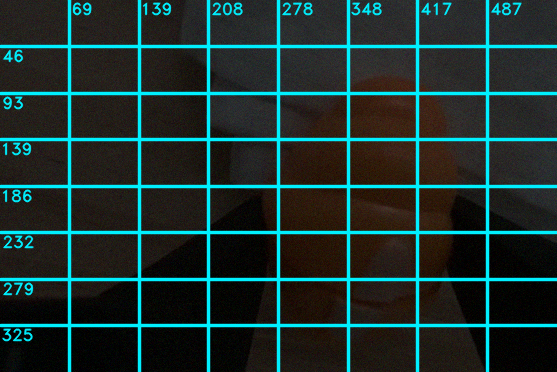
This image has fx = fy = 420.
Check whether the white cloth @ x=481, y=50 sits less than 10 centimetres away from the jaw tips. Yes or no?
yes
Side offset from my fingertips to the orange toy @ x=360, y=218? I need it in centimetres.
left by 0.3 centimetres
